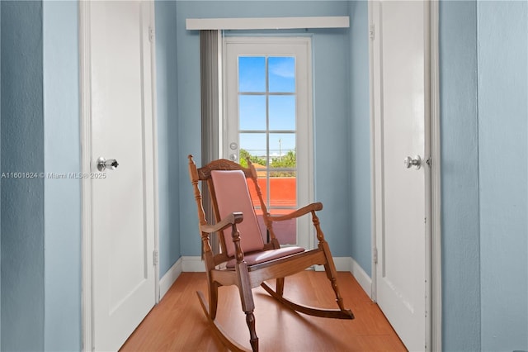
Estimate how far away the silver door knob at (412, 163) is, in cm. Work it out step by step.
Opposite edges: (404, 161), (422, 161)
Real span ~ 7.9 cm
Apparent span = 422 - 404 = 18 px
Focal length ~ 350 px
Depth = focal length * real span / apparent span = 350 * 7.9 / 18 = 153.6 cm
